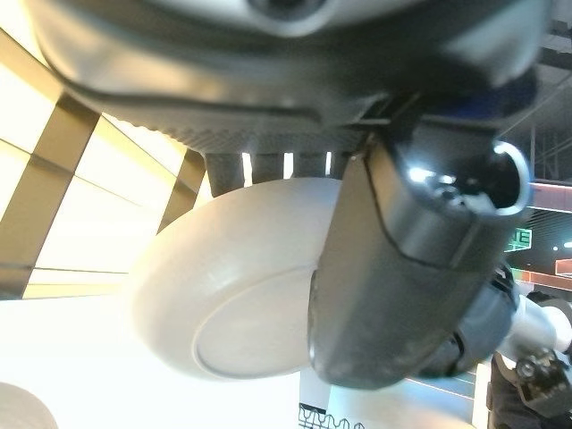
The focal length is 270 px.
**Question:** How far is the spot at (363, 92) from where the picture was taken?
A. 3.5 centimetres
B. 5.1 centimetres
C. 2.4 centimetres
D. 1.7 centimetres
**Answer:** B.

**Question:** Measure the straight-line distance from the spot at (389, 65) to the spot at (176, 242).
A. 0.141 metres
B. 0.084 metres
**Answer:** B.

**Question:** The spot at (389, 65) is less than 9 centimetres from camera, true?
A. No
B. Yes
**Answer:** B.

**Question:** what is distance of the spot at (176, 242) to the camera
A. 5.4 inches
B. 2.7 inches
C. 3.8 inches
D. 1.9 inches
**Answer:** C.

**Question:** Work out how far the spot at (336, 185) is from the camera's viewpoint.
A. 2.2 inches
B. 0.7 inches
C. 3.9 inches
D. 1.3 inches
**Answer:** C.

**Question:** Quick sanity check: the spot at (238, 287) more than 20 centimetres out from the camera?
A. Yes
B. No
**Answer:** B.

